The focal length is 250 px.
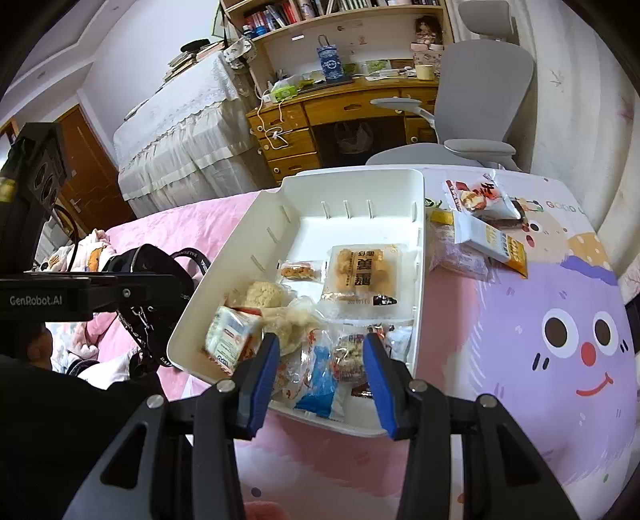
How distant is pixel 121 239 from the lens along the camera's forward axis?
109.8 centimetres

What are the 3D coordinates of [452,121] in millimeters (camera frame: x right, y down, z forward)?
(501, -590, 704)

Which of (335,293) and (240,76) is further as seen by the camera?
(240,76)

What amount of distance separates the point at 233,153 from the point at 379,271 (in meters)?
1.340

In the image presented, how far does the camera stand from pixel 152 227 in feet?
3.213

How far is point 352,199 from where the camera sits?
37.1cm

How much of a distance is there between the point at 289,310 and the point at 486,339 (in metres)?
0.235

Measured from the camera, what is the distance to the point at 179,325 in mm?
242

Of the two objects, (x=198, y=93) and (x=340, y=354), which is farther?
(x=198, y=93)

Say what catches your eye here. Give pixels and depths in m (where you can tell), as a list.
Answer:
- red-and-white packet (230, 340): 0.246 m
- white bin (296, 192): 0.392 m
- cartoon-face tabletop (560, 340)
- blue packet (320, 380): 0.224 m
- red label (348, 354): 0.218 m

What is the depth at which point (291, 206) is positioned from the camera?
1.372 ft

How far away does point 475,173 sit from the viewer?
0.400 meters

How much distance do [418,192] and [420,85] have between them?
38.30 inches

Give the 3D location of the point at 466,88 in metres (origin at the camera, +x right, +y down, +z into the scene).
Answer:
(0.512, -0.662, 0.557)

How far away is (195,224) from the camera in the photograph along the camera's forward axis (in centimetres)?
82.0

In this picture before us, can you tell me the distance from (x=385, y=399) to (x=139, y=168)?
2.202 meters

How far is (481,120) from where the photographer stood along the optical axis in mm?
555

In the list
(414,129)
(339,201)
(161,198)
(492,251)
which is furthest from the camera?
(161,198)
